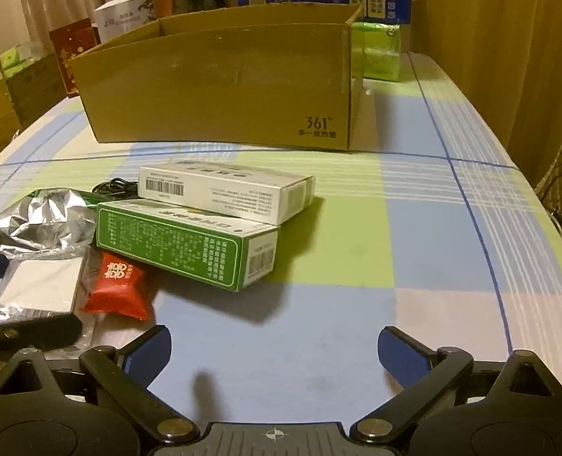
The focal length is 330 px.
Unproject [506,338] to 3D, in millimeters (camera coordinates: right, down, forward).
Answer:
(139, 65, 167)

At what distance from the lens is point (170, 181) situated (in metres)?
0.237

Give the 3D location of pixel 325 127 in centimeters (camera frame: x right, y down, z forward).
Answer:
(4.4, -9.8, 32.0)

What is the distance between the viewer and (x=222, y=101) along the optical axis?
0.328 m

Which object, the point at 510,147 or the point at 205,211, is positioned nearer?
the point at 205,211

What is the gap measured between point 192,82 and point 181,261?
21.8cm

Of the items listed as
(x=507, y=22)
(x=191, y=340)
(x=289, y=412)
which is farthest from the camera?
(x=507, y=22)

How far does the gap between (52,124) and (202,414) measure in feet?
1.976

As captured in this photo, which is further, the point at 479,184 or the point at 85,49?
the point at 85,49

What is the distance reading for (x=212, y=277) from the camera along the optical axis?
178 mm

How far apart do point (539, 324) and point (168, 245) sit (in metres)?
0.241

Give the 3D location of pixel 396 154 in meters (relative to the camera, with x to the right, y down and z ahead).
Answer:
(0.117, -0.075, 0.327)

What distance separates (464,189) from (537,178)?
30.17 inches

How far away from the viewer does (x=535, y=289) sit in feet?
0.622

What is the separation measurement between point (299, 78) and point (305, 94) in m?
0.017

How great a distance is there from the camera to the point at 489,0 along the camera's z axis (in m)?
0.507

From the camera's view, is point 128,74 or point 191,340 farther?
point 128,74

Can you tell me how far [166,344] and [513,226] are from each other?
273mm

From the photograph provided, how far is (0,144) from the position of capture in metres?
0.965

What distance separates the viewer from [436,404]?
6.3 cm

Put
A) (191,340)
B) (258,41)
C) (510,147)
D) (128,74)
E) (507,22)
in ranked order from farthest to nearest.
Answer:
(510,147) → (507,22) → (128,74) → (258,41) → (191,340)

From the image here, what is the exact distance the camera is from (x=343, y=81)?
0.282 m

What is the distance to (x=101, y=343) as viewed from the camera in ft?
0.609
